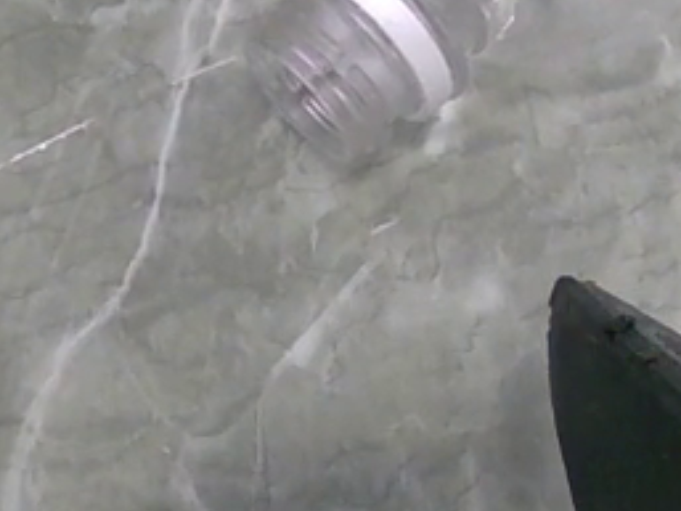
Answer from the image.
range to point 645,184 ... 20.0 centimetres
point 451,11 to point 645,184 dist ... 4.5 centimetres
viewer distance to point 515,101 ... 20.1 centimetres
